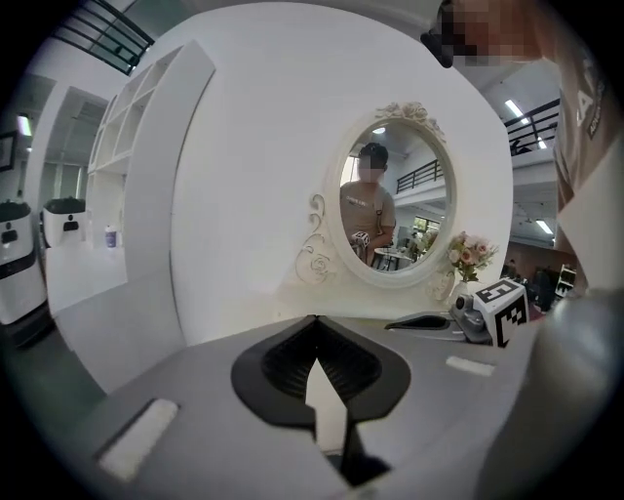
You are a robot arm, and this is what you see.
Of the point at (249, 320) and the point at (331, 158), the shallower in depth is the point at (331, 158).
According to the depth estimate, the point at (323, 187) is 18 in from the camera.
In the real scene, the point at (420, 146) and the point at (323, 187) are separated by 18 in, point to point.
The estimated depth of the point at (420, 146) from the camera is 17 in.
